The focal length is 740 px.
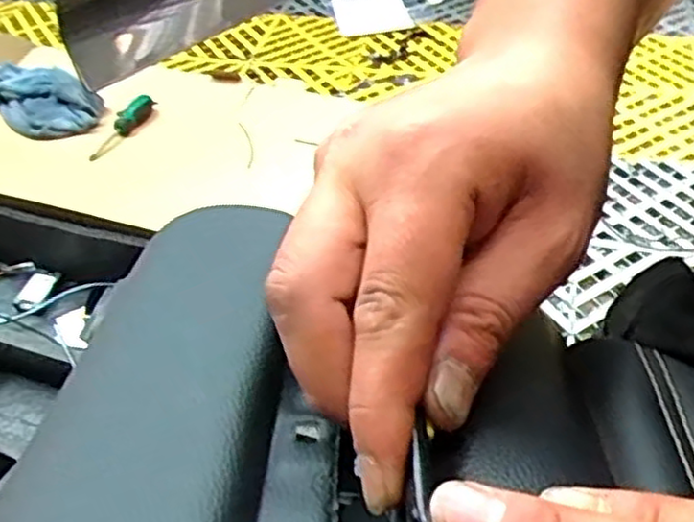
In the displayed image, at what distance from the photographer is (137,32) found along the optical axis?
0.741m

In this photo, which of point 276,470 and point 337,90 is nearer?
point 276,470

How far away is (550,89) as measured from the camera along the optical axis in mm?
211

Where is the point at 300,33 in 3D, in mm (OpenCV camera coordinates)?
(-91, -446, 1446)

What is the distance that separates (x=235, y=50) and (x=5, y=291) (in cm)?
65.5

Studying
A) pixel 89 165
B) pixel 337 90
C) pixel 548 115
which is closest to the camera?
pixel 548 115

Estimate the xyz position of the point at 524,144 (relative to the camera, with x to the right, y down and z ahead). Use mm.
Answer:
(48, -31, 198)

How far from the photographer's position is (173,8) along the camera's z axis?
28.99 inches

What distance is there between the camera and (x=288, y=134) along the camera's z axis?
4.054ft

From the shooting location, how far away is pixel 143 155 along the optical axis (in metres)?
1.202

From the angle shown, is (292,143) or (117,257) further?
(292,143)

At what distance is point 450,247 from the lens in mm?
186

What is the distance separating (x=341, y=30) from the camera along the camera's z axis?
1458 mm

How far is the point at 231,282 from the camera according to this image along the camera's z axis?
0.294 meters

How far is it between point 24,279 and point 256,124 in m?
0.454

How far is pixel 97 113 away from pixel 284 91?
1.049ft

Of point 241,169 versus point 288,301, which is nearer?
point 288,301

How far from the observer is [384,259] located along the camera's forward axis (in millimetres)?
185

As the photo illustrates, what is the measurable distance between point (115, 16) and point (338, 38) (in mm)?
780

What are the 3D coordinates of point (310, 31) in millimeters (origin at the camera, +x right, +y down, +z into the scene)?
(-73, -451, 1450)

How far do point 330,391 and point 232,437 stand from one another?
28 millimetres

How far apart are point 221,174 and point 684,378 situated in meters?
1.050

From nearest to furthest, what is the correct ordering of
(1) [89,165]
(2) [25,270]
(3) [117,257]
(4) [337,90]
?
(3) [117,257]
(2) [25,270]
(1) [89,165]
(4) [337,90]
